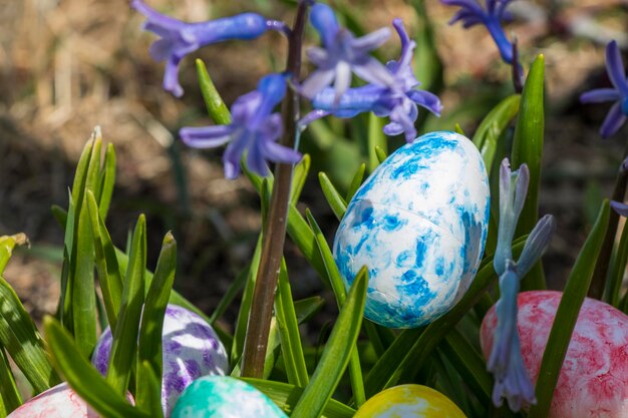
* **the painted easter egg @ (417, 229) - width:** 39 mm
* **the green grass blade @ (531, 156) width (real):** 9 mm
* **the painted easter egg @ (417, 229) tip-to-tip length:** 57 mm
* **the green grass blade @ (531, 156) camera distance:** 447 mm
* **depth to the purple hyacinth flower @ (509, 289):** 344 mm
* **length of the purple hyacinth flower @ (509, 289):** 59 mm
